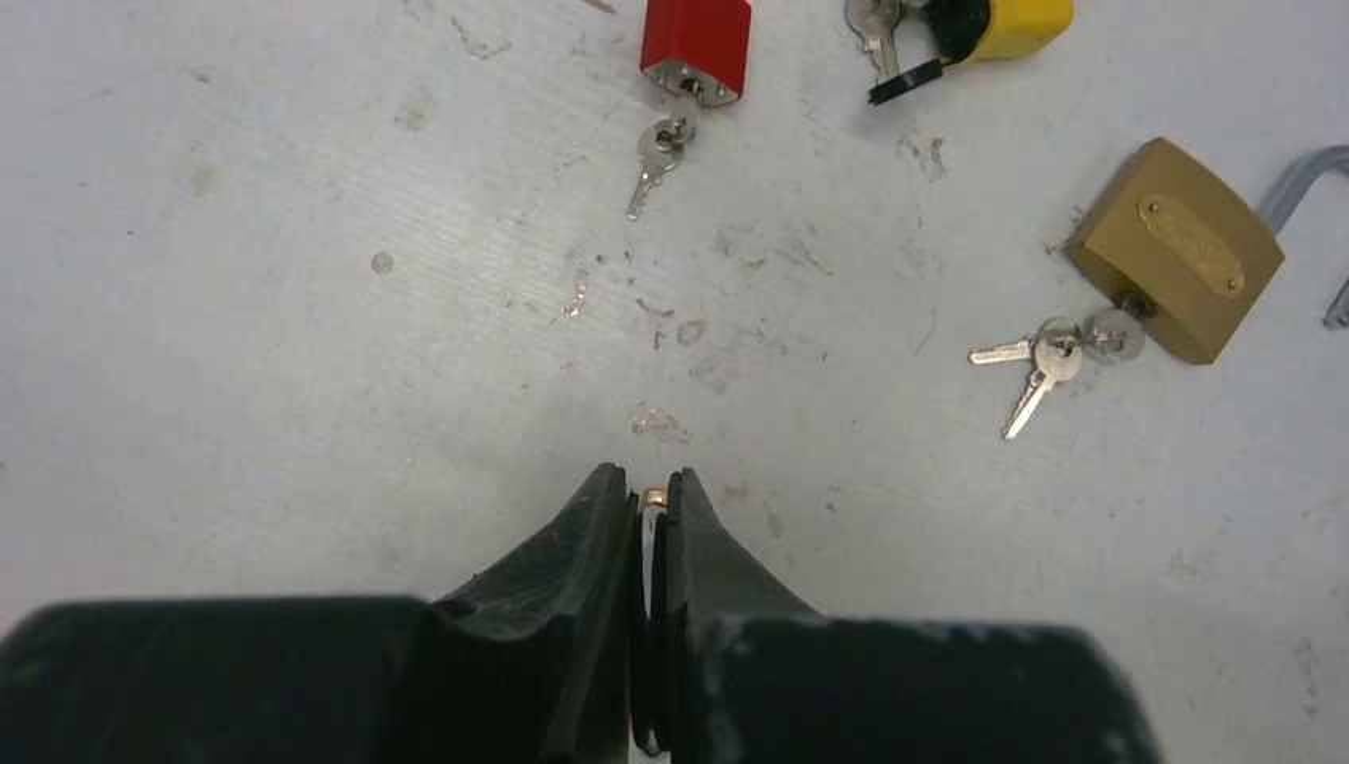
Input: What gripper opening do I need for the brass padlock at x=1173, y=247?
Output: 68 mm
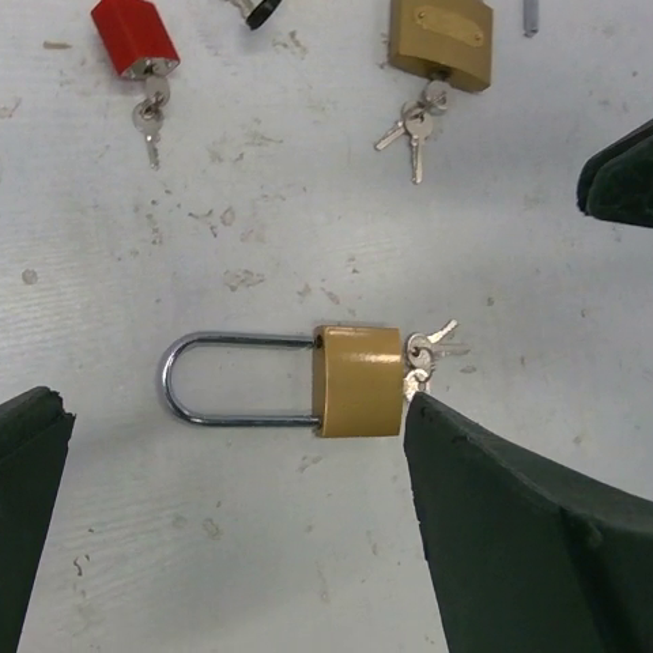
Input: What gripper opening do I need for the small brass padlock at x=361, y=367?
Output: 45 mm
